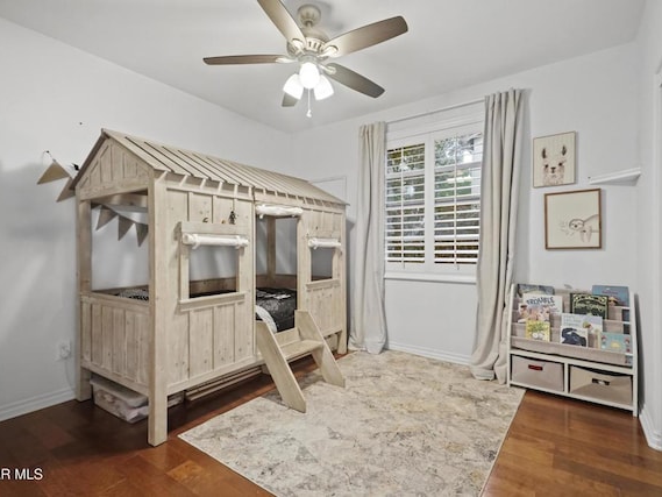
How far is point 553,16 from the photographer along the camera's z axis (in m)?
2.32

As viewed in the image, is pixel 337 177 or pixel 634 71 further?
pixel 337 177

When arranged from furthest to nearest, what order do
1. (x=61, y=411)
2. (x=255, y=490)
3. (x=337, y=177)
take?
(x=337, y=177) > (x=61, y=411) > (x=255, y=490)

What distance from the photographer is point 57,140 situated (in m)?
2.61

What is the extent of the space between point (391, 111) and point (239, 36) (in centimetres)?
190

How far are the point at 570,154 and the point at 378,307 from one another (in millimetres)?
2291

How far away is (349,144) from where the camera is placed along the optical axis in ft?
13.7

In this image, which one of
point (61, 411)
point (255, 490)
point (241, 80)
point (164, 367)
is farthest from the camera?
point (241, 80)

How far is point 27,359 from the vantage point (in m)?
2.47

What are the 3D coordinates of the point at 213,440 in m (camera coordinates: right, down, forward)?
(-0.72, 1.18, 2.08)

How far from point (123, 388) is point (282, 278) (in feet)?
6.64

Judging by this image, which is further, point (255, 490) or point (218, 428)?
point (218, 428)

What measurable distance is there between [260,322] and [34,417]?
1.66 meters

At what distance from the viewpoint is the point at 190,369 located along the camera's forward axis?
223 centimetres

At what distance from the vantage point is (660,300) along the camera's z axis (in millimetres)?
1931

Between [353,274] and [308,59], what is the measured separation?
2.48m

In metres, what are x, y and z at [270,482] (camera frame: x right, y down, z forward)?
(-0.30, 1.17, 1.70)

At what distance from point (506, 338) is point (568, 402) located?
602 mm

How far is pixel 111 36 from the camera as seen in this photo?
99.9 inches

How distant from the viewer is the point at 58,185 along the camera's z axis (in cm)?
264

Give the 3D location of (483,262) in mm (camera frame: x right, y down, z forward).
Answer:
(1408, 129, 3122)

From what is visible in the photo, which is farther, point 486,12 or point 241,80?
point 241,80

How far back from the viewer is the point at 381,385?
2884 millimetres
